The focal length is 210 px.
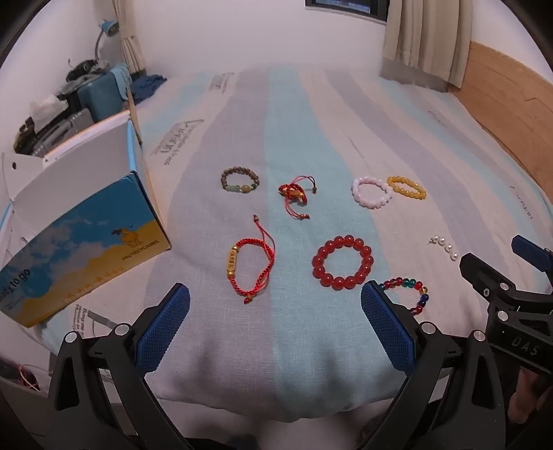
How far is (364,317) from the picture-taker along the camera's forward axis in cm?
19.8

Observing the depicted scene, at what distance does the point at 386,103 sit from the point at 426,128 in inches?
9.28

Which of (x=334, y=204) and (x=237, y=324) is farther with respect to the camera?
(x=334, y=204)

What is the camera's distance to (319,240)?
0.26 m

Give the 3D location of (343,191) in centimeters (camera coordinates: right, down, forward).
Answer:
(10.8, -5.7, 31.8)

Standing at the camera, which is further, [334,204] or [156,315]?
[334,204]

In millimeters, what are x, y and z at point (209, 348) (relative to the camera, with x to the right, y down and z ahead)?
(-64, 119, 179)

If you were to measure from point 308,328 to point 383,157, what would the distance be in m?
0.38

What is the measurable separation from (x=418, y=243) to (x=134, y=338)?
12.71 inches

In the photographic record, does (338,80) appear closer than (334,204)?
No

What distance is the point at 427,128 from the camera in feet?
1.83

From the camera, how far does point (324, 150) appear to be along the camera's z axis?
1.323 feet

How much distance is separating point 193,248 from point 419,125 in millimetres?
810

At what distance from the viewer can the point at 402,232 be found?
266 millimetres

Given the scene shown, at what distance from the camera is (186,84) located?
2.765ft

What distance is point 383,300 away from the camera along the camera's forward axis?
87 millimetres

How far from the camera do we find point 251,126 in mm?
490

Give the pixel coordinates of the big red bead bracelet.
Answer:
(343, 262)
